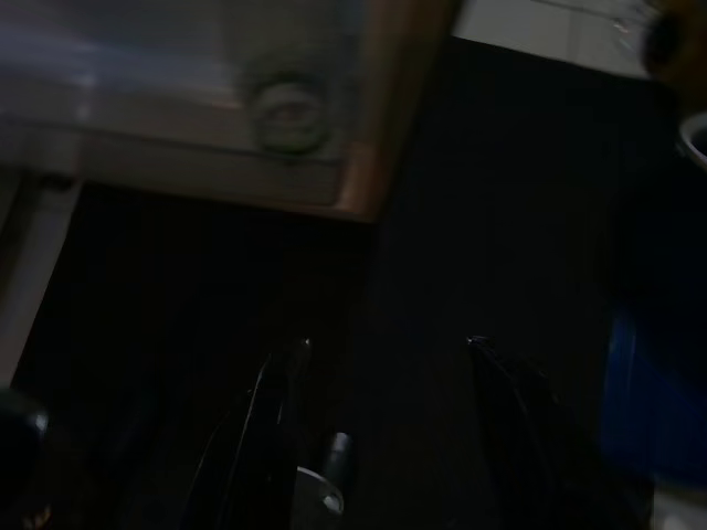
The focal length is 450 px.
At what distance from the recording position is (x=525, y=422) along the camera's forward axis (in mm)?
75

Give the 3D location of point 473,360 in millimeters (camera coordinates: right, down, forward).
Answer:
(28, 23, 104)

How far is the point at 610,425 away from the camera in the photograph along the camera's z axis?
21.50 inches

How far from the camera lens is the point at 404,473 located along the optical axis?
55.6cm

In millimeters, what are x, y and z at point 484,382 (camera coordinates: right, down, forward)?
(28, 26, 94)

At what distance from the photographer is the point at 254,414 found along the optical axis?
76 millimetres

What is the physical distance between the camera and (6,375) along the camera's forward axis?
56.5 cm

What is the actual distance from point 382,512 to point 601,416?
296mm

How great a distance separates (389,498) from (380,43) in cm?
52.6

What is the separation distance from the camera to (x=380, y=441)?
0.563 meters

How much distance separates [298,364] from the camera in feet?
0.310

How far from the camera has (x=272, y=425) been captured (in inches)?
2.94

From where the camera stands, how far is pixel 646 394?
0.558m

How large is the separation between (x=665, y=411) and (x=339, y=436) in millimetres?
409

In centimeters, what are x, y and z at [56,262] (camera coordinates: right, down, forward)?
(-40.9, 0.3, 61.4)
